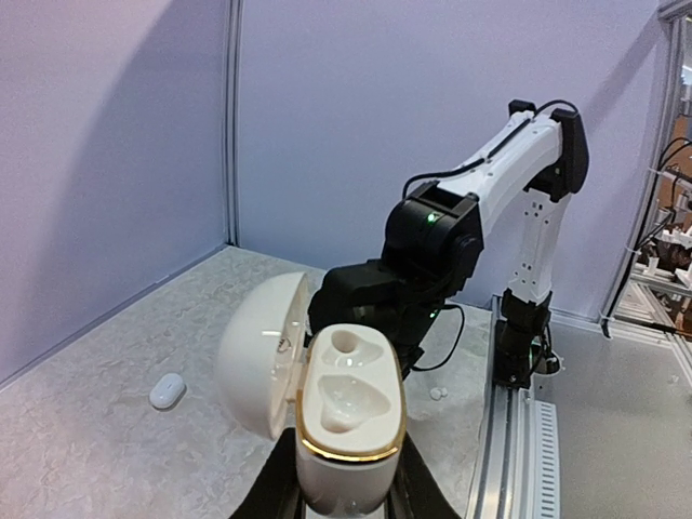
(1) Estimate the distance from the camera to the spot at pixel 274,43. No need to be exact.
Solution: 802 mm
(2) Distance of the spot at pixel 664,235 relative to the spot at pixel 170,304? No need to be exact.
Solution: 1453 mm
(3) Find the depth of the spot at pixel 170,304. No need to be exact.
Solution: 710 mm
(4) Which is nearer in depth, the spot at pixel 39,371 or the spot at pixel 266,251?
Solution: the spot at pixel 39,371
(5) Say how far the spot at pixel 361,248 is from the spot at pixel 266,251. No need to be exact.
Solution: 293 mm
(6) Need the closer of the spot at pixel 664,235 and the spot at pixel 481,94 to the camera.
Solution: the spot at pixel 481,94
